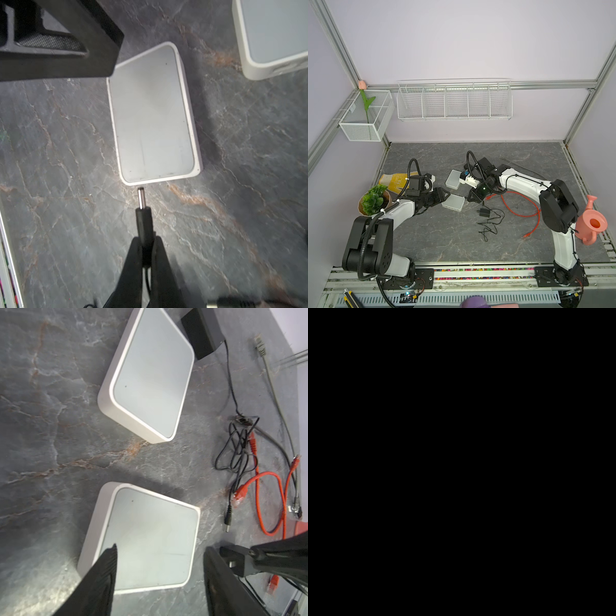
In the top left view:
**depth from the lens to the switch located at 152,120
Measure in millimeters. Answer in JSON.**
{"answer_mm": 145}

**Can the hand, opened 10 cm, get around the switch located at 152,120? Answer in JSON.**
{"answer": true}

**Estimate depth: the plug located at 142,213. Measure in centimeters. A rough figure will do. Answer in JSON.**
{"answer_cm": 9}

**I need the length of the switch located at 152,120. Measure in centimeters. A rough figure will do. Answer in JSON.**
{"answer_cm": 10}

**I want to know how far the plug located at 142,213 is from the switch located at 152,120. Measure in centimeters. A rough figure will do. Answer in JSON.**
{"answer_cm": 8}

